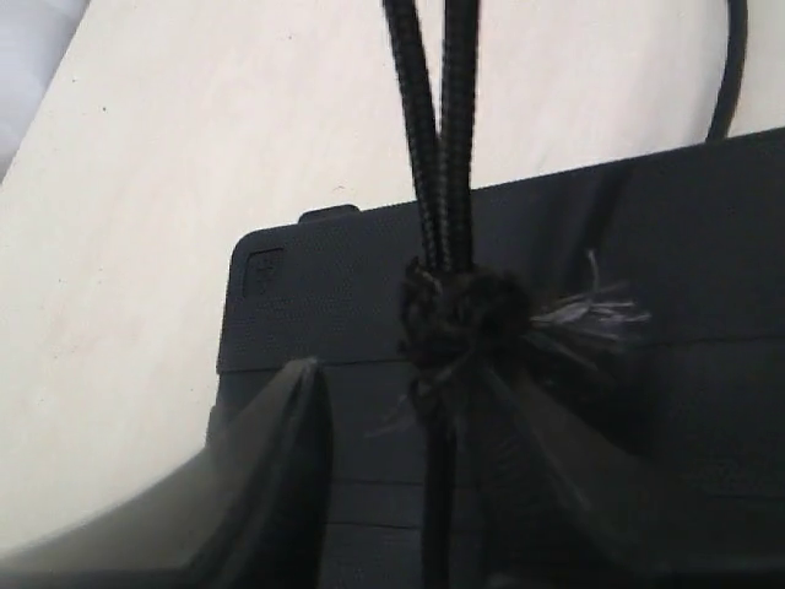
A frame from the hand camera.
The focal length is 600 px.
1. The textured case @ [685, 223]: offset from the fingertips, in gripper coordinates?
right 0.079 m; up 0.025 m; forward 0.059 m
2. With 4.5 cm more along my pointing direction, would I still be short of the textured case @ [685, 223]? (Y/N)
Y
